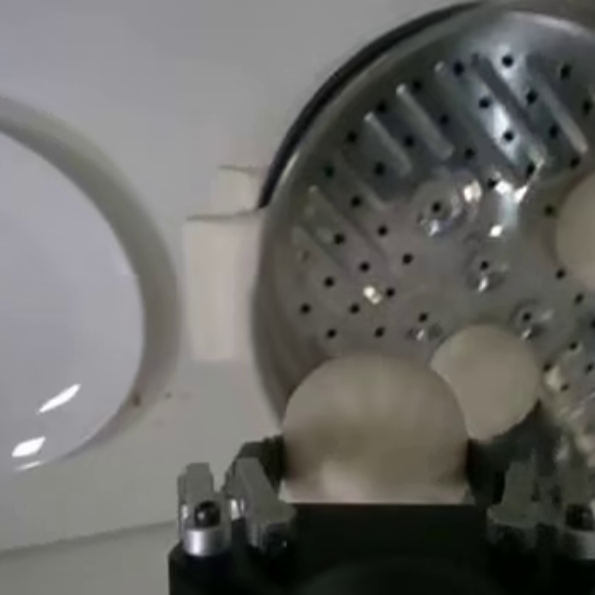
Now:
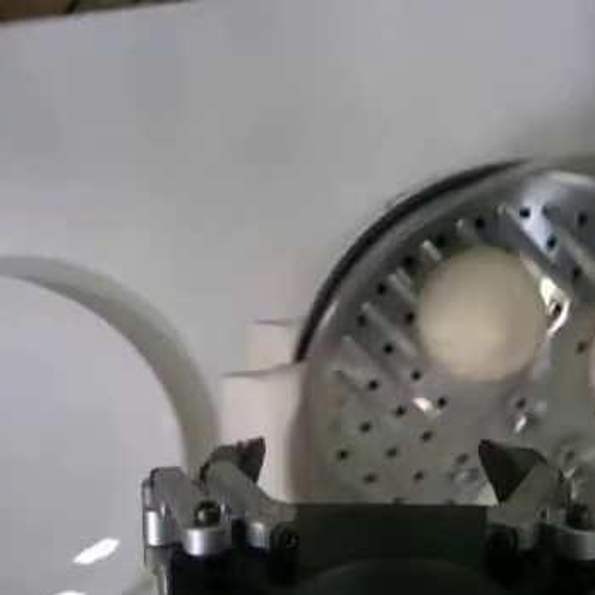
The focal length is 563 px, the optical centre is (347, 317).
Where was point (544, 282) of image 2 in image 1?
[518, 139]
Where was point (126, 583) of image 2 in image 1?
[90, 430]
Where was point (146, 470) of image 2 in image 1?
[103, 324]
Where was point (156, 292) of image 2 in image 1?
[105, 135]
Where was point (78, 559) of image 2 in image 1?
[42, 409]
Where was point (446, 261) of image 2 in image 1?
[421, 109]
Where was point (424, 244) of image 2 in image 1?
[399, 88]
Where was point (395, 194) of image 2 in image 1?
[369, 30]
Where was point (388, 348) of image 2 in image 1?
[355, 201]
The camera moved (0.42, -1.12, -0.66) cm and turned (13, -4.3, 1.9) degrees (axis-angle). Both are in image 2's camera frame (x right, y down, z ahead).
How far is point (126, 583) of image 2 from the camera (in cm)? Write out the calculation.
In image 1: (90, 430)
Lens distortion: small
With the camera's turn undone = (90, 430) rotated by (-13, 4.3, -1.9) degrees = (128, 574)
Parallax in y = 574 - 583 = -9 px, too small to triangulate
Estimated depth ≈ 50.0 cm
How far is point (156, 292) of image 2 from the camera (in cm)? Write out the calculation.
In image 1: (105, 135)
Lens distortion: small
With the camera's turn undone = (105, 135) rotated by (-13, 4.3, -1.9) degrees = (159, 278)
Parallax in y = 278 - 292 = -14 px
Pixels from centre = 278 - 317 = -39 px
Depth = (focal length × move down - pixels from centre × move ahead) / parallax = (563 × (-1.12) - (-39) × (-0.66)) / (-14) = (-630.56 - 25.74) / (-14) = -656.3 / (-14) = 46.9 cm
